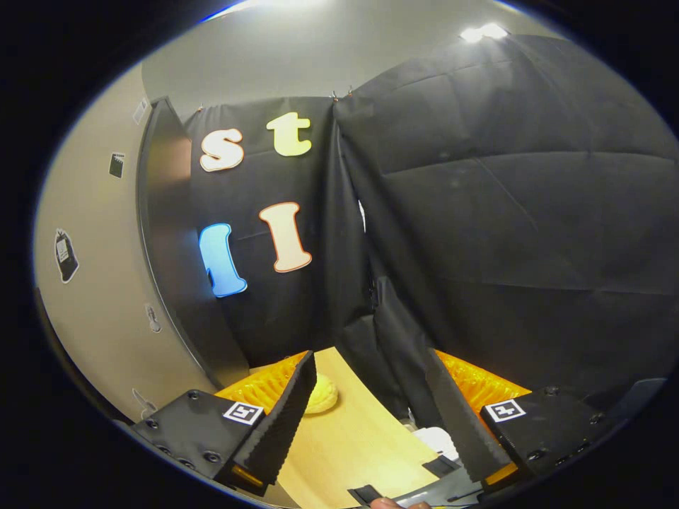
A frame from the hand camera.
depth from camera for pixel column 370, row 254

about 92.6 cm

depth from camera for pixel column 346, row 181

about 92.4 cm

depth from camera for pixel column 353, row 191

about 92.0 cm

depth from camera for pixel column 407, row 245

about 72.3 cm

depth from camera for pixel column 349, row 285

about 95.9 cm

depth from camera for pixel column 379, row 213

about 81.2 cm

